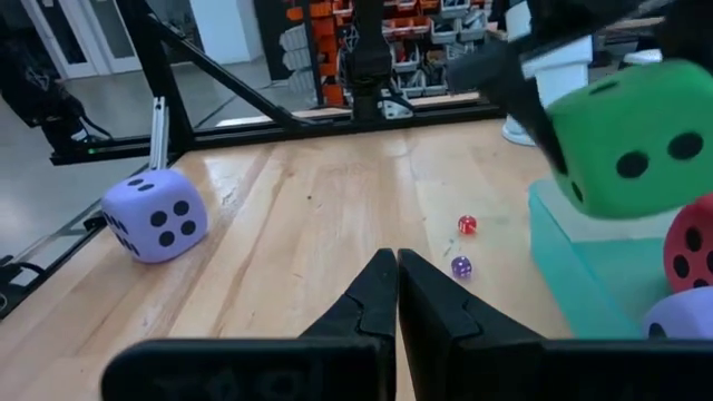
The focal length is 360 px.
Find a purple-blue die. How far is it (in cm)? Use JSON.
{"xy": [152, 204], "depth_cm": 36.6}
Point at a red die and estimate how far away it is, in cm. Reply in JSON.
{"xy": [689, 237], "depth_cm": 23.7}
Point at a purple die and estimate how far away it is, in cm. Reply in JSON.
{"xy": [680, 318], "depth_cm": 17.0}
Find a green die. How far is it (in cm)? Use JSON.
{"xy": [632, 123], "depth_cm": 20.3}
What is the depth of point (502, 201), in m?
0.427
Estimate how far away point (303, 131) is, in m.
0.682
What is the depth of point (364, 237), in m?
0.398
